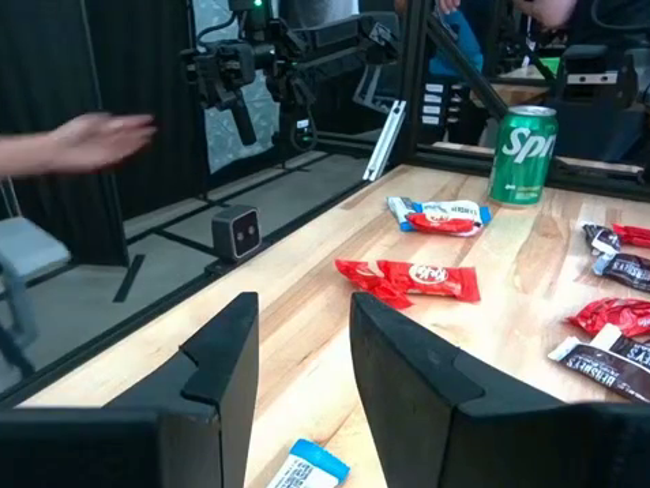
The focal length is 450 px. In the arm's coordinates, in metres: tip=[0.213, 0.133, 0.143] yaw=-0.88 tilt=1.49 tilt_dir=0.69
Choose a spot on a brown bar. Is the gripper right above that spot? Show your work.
Brown bar: pixel (597, 363)
Spot straight below the gripper: below the picture
Gap right in the picture ≈ 0.210 m
Gap up in the picture ≈ 0.151 m
Picture right, in the arm's axes = (cos(yaw), sin(yaw)) = (cos(-0.88), sin(-0.88)) = (0.637, -0.771)
Picture up, in the arm's axes = (-sin(yaw), cos(yaw)) = (0.771, 0.637)
Move = gap right × picture right + gap up × picture up = 0.210 × (0.637, -0.771) + 0.151 × (0.771, 0.637) = (0.250, -0.066) m
Target = tip + move = (0.213, 0.133) + (0.250, -0.066) = (0.463, 0.067) m
Distance to move = √(0.250² + (-0.066)²) = 0.259 m
Lined up (within 0.02 m)? 0.259 ≥ 0.02, so no
